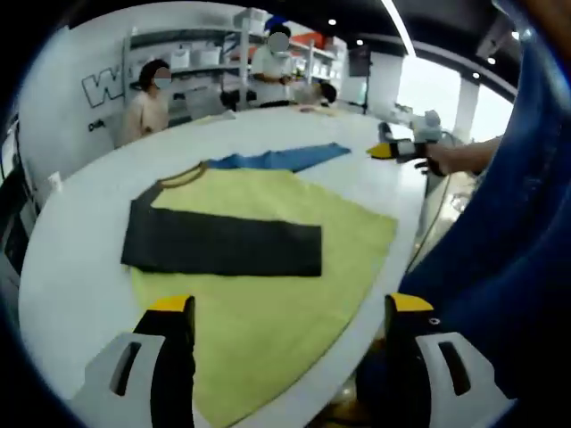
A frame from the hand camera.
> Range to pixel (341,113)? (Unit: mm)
1424 millimetres.
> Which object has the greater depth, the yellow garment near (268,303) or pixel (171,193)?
Pixel (171,193).
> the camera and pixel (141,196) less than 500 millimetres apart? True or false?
True.
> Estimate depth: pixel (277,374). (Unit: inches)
4.9 inches.
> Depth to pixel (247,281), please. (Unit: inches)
8.0 inches.
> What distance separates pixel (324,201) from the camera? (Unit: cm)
33.8 centimetres.
